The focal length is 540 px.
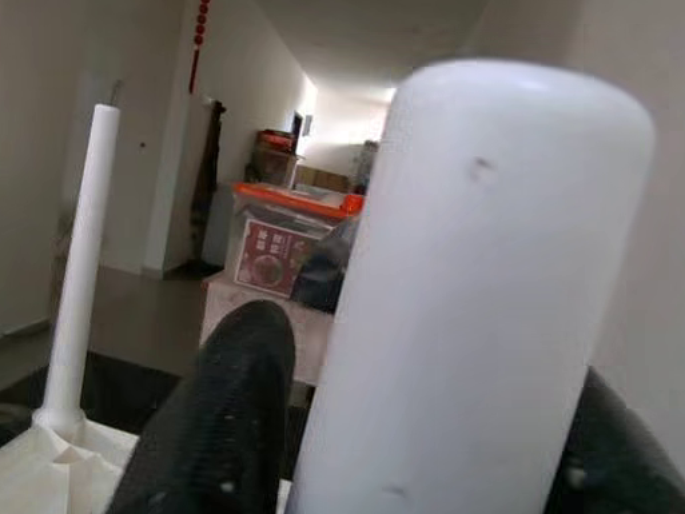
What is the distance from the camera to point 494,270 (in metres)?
0.057

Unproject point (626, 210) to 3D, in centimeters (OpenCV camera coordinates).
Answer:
(3.2, -0.5, 6.2)

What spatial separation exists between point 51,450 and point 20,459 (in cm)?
3.0

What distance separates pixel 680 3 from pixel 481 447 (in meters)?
1.049

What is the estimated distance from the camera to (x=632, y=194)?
0.205 ft

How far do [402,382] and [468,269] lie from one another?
1.4 centimetres

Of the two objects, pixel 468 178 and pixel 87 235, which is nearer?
pixel 468 178

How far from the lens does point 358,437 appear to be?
0.200 feet

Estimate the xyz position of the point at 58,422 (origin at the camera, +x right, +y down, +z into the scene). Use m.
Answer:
(-0.315, 0.183, 0.592)

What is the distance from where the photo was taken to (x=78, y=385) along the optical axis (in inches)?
23.48

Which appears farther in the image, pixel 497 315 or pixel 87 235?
pixel 87 235

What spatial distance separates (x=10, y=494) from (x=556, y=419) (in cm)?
58.4

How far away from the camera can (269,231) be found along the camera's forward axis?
1.454m

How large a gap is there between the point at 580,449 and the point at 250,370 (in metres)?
0.041

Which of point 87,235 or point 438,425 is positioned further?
point 87,235

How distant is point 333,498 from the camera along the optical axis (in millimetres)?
63

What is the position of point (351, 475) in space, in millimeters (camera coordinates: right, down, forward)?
(1, 25, 61)

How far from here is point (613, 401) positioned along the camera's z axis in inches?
2.73

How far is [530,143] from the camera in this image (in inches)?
2.25

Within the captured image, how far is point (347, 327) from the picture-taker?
64 millimetres

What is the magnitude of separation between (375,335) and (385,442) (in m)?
0.012
